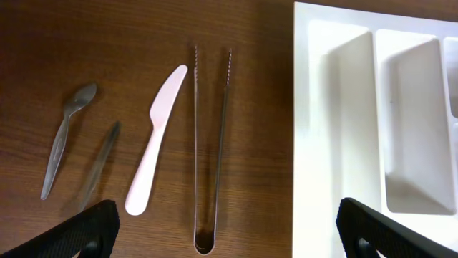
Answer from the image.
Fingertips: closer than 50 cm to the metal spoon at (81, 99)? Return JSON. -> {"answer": true}
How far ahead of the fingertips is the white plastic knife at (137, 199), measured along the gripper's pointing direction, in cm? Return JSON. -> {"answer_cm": 11.3}
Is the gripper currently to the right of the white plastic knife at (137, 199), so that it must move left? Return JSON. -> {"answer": true}
